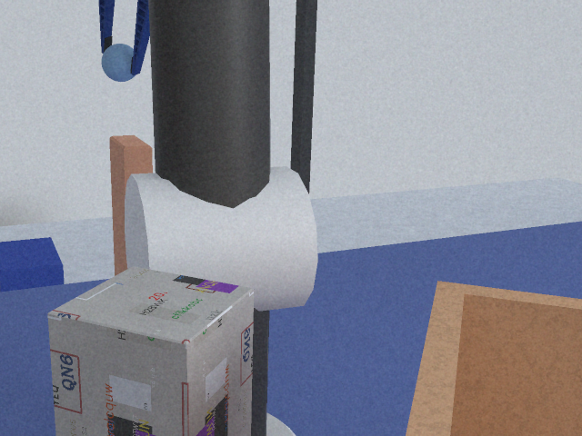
**Question:** Work out how far point (273, 429) is from the ball at (117, 62). Give it in inches.
**Answer:** 17.7 in

**Question:** Could you check which is nearer to the camera, point (261, 312) or the ball at (117, 62)?
**Answer:** point (261, 312)

**Question:** I need to know which is nearer the camera, point (263, 377) or point (72, 412).
**Answer:** point (72, 412)

**Question:** For this image, determine the depth of point (236, 413). Give it in inches.
**Answer:** 13.7 in

**Question:** How far is point (261, 312) to point (143, 289)? Give it in inches.
**Answer:** 4.7 in

**Question:** Determine whether point (198, 187) or point (273, 429) is closer to the camera.
**Answer:** point (198, 187)

**Question:** How far does point (143, 289) lie from the point of view of this shot? Give it in inches.
**Answer:** 13.4 in

